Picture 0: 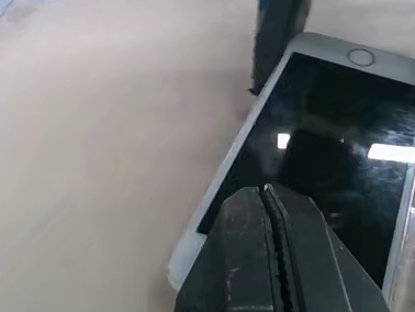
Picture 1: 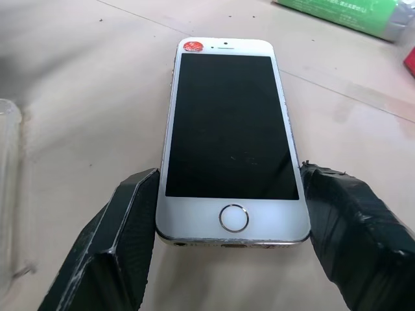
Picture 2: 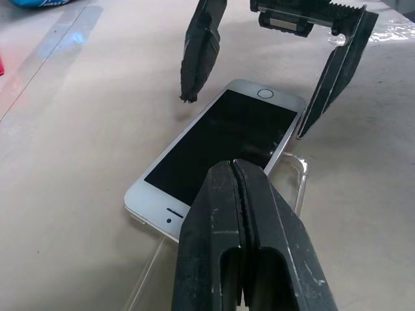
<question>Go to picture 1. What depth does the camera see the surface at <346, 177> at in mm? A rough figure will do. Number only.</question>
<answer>78</answer>
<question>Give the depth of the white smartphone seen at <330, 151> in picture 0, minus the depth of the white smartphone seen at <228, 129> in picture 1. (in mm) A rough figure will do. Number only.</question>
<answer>23</answer>
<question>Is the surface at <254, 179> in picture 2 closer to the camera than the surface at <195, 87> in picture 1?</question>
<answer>yes</answer>
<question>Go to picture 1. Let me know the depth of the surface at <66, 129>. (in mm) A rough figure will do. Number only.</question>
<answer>152</answer>
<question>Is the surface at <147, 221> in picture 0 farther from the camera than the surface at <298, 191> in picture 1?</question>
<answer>yes</answer>
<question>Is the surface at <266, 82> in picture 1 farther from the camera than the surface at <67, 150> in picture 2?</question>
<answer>no</answer>
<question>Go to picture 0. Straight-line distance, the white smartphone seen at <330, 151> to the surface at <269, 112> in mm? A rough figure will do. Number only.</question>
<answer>25</answer>
